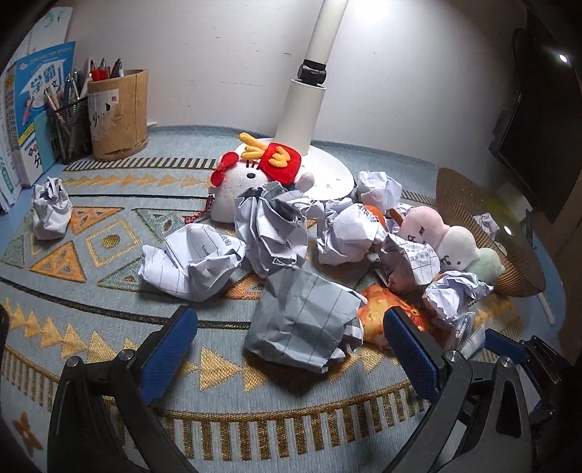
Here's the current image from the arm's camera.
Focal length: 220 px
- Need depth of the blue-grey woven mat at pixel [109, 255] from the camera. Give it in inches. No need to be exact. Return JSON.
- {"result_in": 6}
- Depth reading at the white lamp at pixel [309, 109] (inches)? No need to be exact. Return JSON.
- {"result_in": 10}
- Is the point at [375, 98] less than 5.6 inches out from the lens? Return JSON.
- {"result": false}
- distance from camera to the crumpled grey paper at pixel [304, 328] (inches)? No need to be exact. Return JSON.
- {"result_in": 4}
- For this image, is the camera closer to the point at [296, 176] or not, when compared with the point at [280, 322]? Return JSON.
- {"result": false}
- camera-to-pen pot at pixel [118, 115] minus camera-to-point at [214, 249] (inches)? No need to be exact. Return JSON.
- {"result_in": 2}
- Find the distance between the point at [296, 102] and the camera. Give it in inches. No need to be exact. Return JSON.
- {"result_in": 9}
